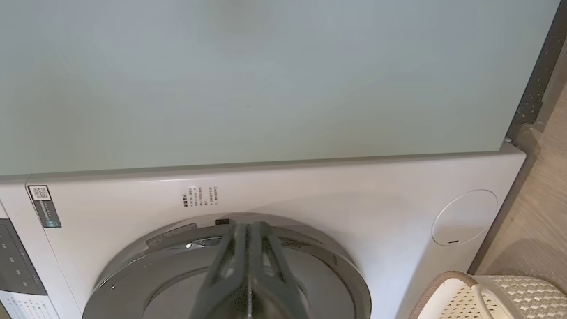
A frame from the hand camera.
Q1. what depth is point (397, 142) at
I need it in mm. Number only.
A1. 453

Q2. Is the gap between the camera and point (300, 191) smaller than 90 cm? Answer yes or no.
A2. Yes.

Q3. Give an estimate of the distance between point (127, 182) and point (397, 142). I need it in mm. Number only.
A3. 341

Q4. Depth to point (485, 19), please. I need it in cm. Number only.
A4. 40.1

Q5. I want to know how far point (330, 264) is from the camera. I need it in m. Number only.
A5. 0.480

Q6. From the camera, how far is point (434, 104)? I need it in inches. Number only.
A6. 17.3

